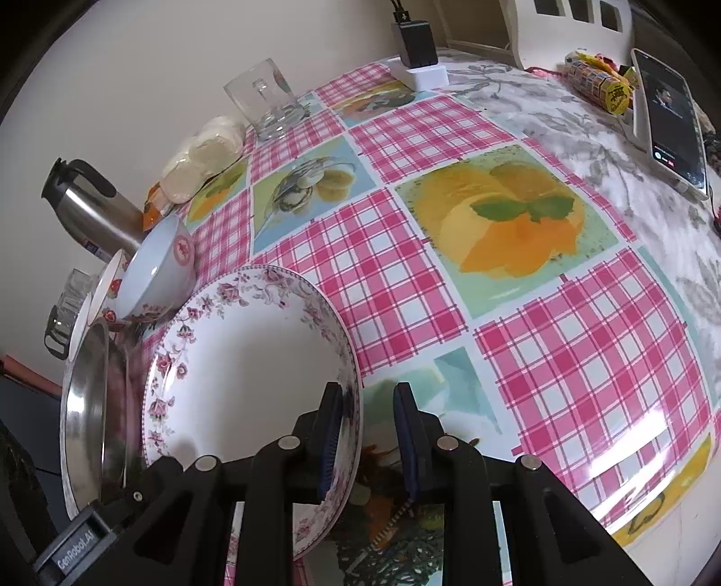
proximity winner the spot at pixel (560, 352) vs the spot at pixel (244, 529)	spot at pixel (244, 529)
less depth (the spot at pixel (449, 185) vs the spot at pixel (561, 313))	spot at pixel (561, 313)
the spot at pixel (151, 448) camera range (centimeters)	14.4
